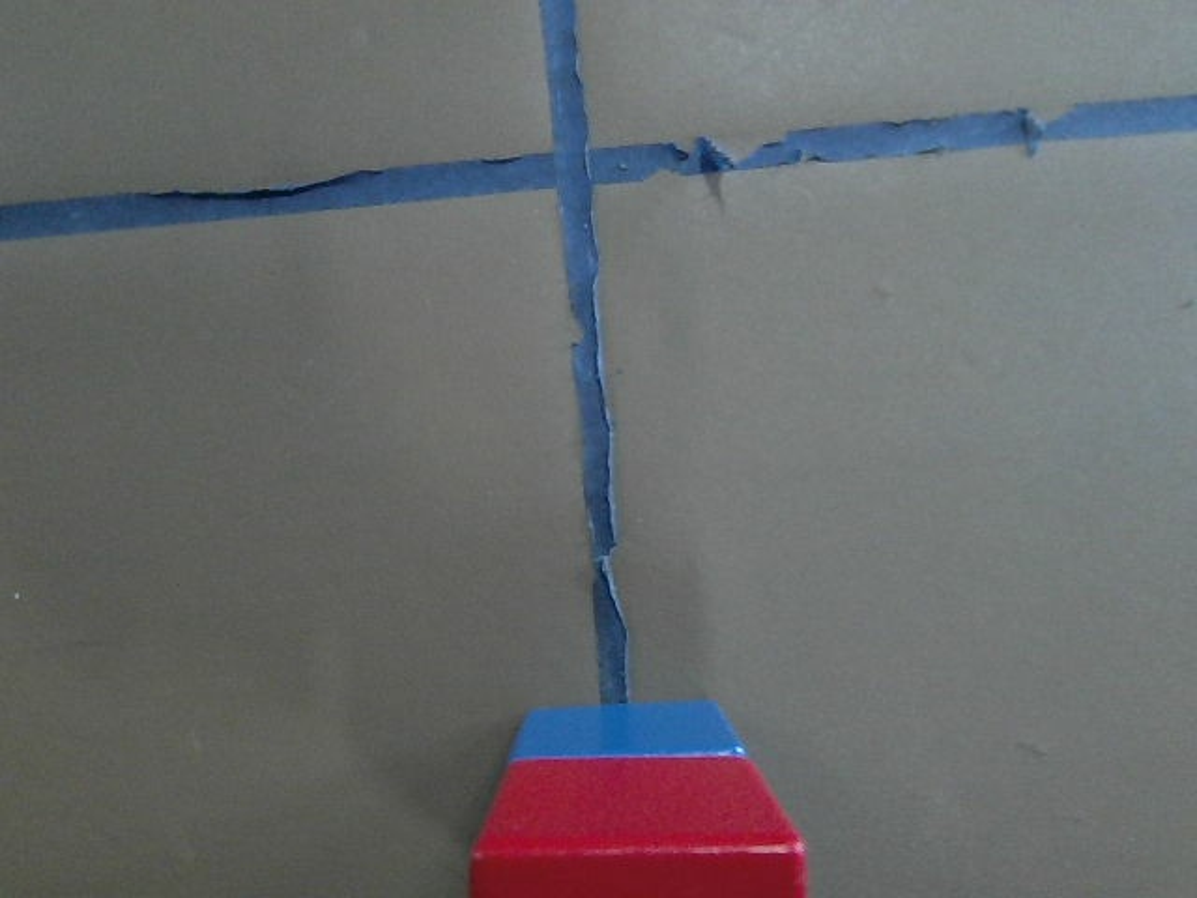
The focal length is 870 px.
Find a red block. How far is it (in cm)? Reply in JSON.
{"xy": [591, 827], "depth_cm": 14.1}
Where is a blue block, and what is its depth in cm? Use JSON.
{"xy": [713, 734], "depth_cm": 19.2}
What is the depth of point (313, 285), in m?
0.234
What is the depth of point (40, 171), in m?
0.236
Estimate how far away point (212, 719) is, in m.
0.226
